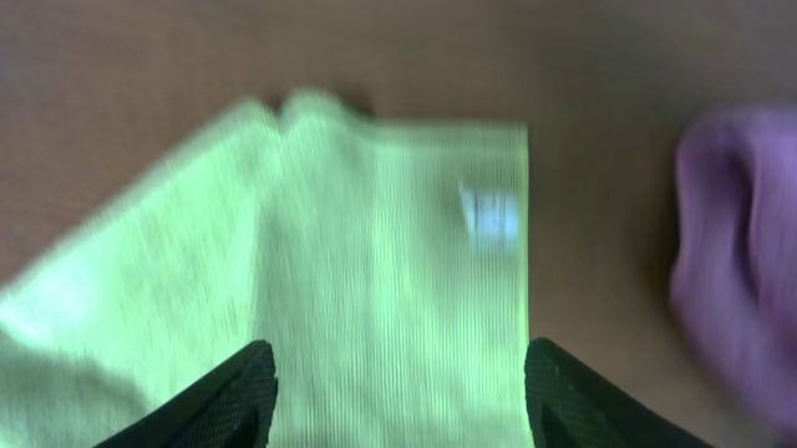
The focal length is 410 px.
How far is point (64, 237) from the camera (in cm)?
20.2
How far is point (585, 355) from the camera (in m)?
0.207
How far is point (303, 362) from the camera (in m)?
0.195
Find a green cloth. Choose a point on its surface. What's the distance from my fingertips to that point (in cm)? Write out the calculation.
Where the fingertips would meet: pixel (393, 370), depth ≈ 9.5 cm
Green cloth: pixel (283, 238), depth ≈ 20.5 cm
Ahead = object depth − fingertip depth = 20.5 − 9.5 = 11.0 cm
Right of the fingertips ≈ -5.6 cm
Down from the fingertips ≈ -2.7 cm
Distance = √(ahead² + right² + down²) = √(11.0² + (-5.6)² + (-2.7)²) = 12.6 cm
